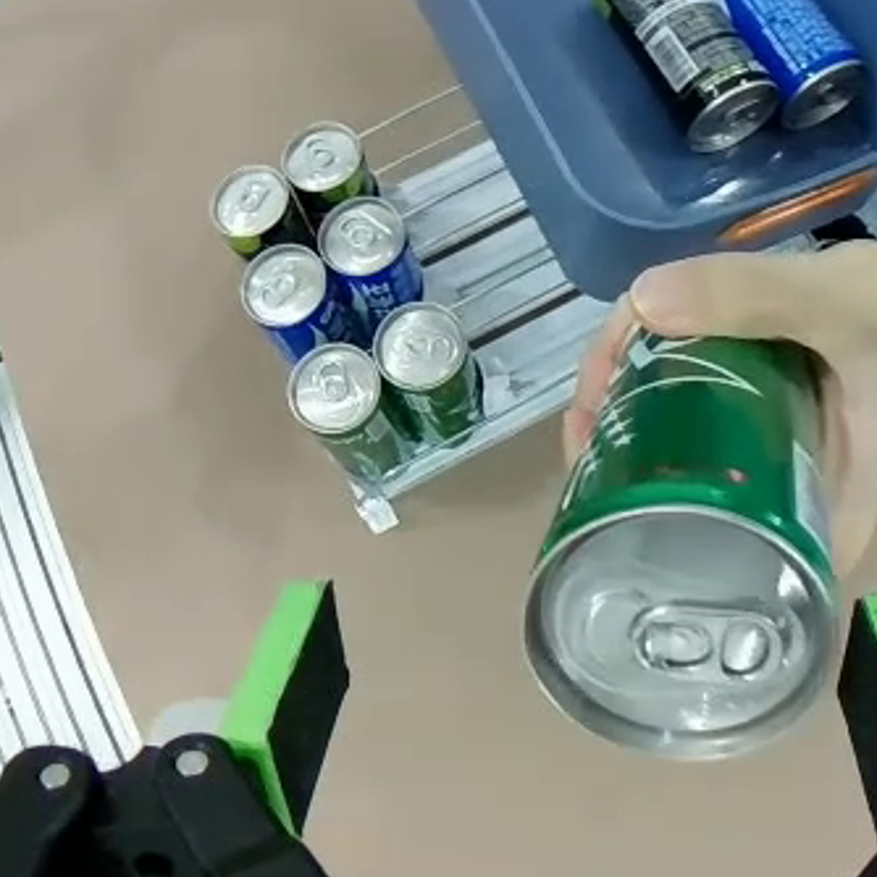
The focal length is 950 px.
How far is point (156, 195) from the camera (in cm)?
71.1
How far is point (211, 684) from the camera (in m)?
0.58
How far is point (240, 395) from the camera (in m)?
0.65
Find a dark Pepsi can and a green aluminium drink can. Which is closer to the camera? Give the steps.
Dark Pepsi can: pixel (361, 242), depth ≈ 53.7 cm
Green aluminium drink can: pixel (681, 597), depth ≈ 17.2 cm
Compare the depths: 17.2 < 53.7
Closer: green aluminium drink can
